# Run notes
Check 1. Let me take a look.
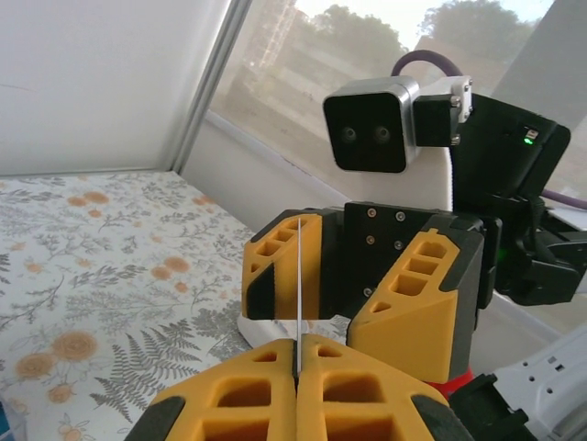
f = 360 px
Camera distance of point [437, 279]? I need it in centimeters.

12.7 cm

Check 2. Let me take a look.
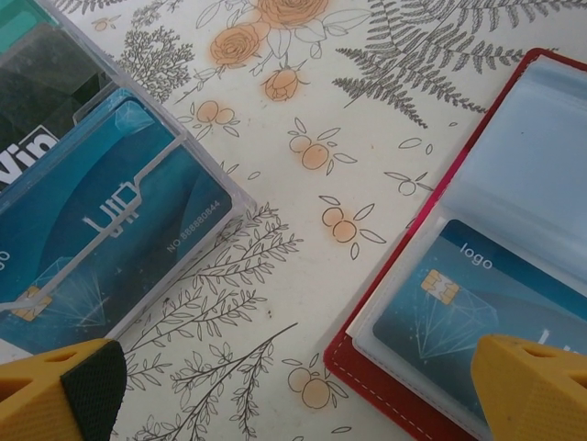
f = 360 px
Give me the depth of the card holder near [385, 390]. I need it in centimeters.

12.2 cm

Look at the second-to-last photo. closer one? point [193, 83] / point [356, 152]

Point [356, 152]

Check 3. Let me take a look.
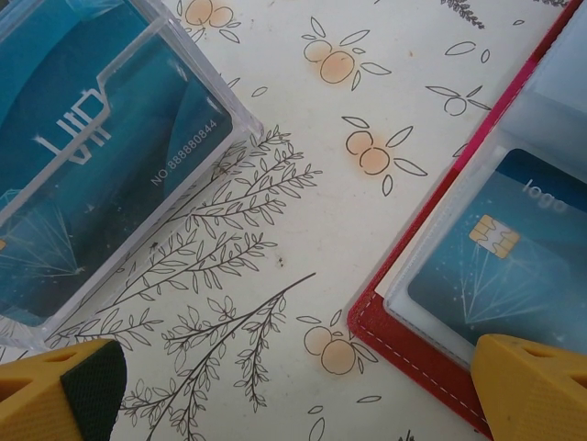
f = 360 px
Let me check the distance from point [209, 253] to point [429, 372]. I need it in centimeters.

7.5 cm

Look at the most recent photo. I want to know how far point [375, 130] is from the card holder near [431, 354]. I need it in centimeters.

7.0 cm

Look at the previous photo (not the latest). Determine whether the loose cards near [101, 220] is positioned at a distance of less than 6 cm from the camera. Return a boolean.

False

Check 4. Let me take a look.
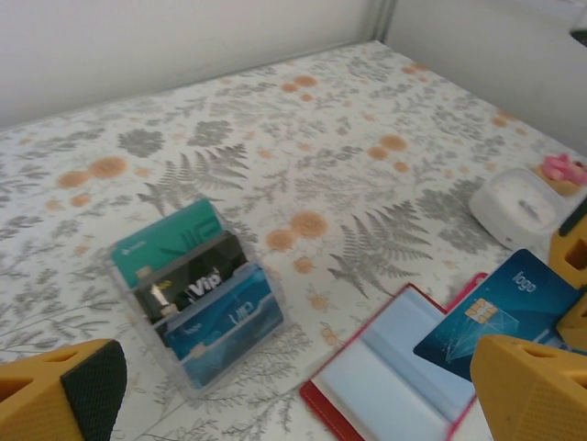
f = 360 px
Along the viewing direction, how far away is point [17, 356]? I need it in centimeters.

28.3 cm

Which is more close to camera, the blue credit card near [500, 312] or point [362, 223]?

The blue credit card near [500, 312]

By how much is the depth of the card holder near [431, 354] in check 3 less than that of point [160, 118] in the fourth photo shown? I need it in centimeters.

41.1 cm

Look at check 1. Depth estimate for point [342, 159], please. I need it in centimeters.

19.2 cm

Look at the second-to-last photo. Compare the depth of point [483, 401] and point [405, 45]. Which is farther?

Point [405, 45]

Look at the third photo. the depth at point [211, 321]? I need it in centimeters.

11.5 cm

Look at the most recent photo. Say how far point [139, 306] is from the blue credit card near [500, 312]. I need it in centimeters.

23.4 cm

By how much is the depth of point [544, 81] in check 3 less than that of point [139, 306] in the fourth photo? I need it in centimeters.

16.3 cm

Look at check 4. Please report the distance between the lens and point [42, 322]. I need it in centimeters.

30.3 cm

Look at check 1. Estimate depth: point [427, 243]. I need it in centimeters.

14.8 cm

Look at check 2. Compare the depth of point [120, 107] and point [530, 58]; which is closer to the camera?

Point [120, 107]

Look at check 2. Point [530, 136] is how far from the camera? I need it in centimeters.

13.7 cm

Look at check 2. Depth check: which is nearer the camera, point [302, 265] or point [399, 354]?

Point [399, 354]

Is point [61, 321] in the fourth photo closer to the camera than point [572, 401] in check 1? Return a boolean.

True

